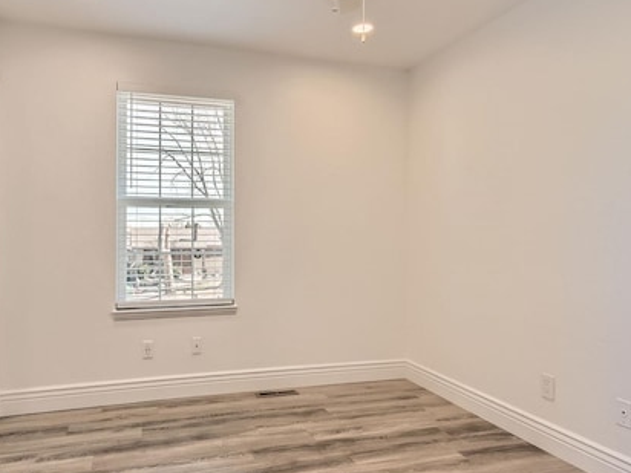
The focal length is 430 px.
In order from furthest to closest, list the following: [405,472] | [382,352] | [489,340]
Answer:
[382,352]
[489,340]
[405,472]

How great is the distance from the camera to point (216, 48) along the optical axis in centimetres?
305

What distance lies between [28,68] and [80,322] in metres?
1.66

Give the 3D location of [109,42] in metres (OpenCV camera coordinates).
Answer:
(-1.38, -1.30, 2.75)

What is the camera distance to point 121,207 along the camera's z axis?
2786 millimetres

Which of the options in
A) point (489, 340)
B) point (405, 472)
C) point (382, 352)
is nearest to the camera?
point (405, 472)

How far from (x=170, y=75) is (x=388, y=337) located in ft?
8.48

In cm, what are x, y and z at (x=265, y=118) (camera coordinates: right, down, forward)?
(-39, -87, 319)

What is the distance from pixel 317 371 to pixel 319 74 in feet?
7.45

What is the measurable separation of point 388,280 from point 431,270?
35 cm

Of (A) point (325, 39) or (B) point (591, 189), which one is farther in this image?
(A) point (325, 39)

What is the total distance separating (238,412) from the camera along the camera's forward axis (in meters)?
2.74

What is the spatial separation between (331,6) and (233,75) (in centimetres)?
88

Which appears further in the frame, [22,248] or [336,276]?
[336,276]

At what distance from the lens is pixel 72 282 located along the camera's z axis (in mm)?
2630

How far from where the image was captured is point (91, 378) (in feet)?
8.77

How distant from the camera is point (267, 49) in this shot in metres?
3.14

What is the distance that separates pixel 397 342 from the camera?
11.9 ft

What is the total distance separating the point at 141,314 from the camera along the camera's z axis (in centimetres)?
280

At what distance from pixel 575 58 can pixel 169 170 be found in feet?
7.95

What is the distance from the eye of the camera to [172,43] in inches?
115

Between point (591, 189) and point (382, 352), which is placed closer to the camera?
point (591, 189)

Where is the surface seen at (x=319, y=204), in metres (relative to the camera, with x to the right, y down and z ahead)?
(0.01, -0.24, 3.35)
